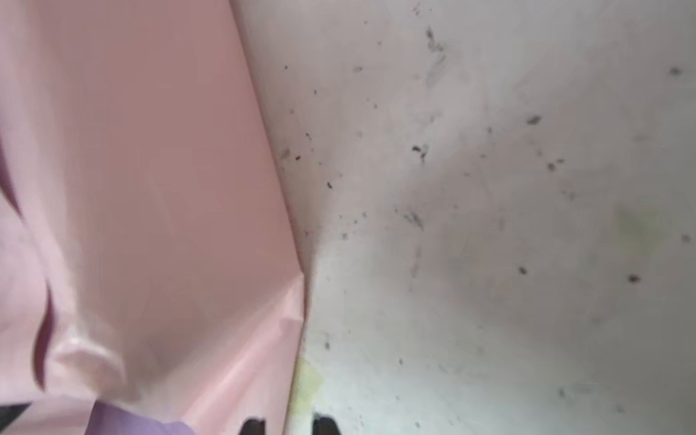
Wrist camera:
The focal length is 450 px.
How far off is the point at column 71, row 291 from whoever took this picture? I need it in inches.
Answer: The camera is 3 inches from the point at column 71, row 291.
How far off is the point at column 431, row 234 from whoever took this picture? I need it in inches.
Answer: The camera is 5 inches from the point at column 431, row 234.
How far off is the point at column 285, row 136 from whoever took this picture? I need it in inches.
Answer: The camera is 5 inches from the point at column 285, row 136.
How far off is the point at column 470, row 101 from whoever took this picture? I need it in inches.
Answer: The camera is 4 inches from the point at column 470, row 101.
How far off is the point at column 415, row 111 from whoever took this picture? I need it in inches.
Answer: The camera is 5 inches from the point at column 415, row 111.
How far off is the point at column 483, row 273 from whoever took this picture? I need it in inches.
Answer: The camera is 5 inches from the point at column 483, row 273.
